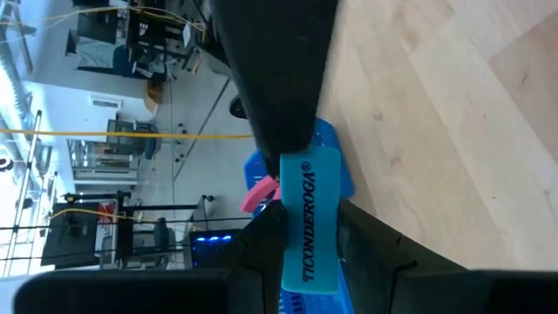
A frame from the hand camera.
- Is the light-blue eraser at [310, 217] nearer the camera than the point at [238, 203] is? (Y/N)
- Y
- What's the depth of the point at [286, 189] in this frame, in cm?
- roughly 9.7 centimetres
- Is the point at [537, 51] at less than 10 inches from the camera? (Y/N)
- Y
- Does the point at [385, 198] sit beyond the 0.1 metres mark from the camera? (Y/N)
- Y
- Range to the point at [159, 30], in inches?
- roughly 172.3 inches
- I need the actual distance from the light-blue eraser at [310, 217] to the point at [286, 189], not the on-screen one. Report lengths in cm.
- roughly 1.3 centimetres
